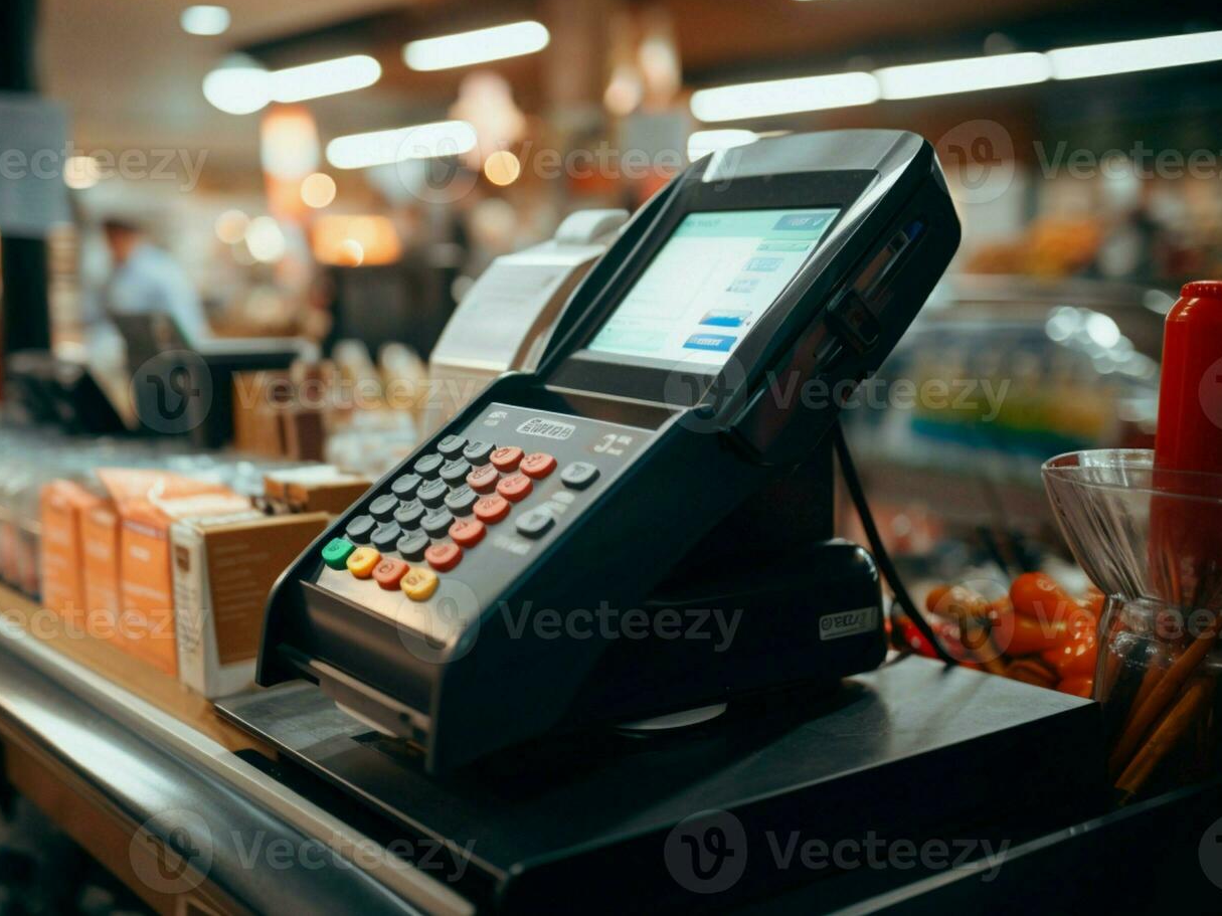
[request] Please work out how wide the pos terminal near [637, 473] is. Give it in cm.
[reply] 13.8
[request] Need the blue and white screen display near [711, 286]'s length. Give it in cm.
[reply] 9.3
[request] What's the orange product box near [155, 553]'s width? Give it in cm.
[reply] 5.5
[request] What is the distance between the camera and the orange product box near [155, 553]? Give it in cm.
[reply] 67.6
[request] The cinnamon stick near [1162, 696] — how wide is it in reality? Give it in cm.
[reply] 1.1
